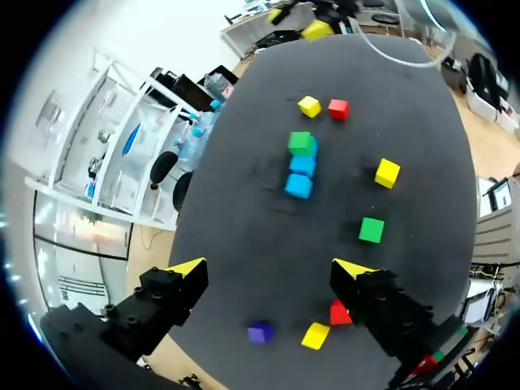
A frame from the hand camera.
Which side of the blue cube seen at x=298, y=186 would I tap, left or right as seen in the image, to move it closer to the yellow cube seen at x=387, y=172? left
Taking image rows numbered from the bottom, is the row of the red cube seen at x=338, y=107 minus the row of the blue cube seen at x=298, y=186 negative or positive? positive
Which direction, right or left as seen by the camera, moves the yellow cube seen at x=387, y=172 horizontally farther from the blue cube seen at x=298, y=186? right
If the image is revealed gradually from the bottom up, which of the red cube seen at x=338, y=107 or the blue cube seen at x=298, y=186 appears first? the blue cube
